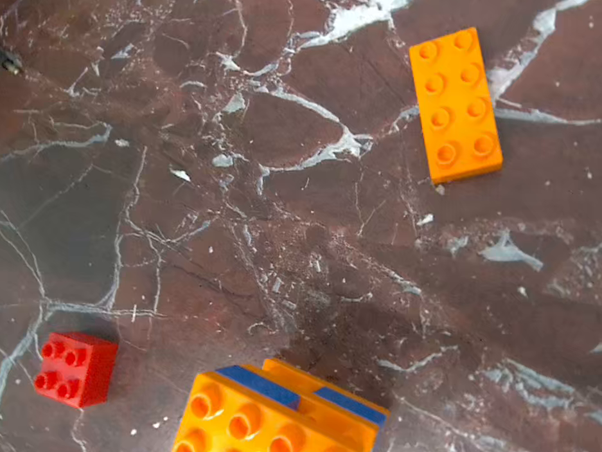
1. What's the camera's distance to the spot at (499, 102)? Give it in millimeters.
The camera is 204 mm from the spot at (499, 102).
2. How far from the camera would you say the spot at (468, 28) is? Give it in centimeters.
21.6 cm.
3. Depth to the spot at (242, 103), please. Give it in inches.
Around 10.0 in.
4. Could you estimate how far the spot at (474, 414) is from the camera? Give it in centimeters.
It's roughly 18.4 cm from the lens.
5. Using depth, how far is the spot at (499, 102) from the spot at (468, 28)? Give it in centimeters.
4.0 cm or so.
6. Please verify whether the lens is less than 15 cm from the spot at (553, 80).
no
